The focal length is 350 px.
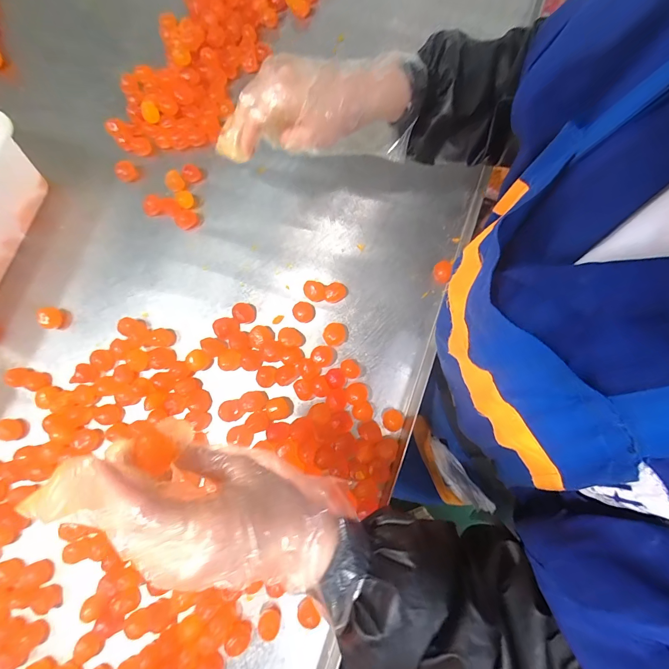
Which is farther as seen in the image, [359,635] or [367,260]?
[367,260]

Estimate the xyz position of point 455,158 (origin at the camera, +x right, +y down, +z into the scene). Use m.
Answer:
(0.123, -0.180, 0.357)

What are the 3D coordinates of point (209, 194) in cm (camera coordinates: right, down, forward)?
(-17.0, -19.1, 47.8)

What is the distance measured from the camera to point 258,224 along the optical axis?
1.544 feet

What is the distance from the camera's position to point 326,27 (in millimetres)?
516

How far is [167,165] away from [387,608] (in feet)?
1.844

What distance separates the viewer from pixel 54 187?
19.43 inches

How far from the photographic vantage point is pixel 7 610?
0.369m

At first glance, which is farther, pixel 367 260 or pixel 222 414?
pixel 367 260

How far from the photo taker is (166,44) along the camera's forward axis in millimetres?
512

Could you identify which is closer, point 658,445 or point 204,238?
point 658,445

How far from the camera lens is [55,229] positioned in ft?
1.581

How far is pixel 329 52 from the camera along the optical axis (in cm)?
52.0

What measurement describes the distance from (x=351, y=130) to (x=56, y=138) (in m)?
0.480

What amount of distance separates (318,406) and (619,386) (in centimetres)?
28.8

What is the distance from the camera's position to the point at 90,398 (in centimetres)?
41.8

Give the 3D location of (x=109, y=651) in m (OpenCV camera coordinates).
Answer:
(-0.236, 0.333, 0.368)

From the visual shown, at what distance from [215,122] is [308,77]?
257 mm

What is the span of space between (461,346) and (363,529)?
150 mm

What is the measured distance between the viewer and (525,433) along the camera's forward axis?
0.758 feet

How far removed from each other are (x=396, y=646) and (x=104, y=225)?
0.559 meters

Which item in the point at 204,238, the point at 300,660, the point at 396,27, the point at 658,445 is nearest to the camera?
the point at 658,445

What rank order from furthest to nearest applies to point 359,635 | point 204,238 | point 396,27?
1. point 396,27
2. point 204,238
3. point 359,635
